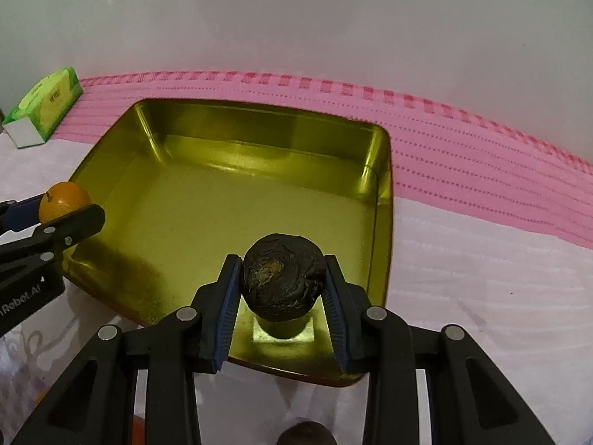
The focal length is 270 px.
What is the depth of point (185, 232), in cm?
19.5
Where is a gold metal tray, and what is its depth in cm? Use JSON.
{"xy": [191, 182], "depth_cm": 22.4}
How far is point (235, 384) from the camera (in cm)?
12.9
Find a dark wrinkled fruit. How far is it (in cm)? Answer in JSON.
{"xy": [283, 267], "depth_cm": 9.8}
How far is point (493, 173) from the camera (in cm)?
21.7
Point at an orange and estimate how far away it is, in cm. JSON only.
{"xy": [63, 197], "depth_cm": 12.4}
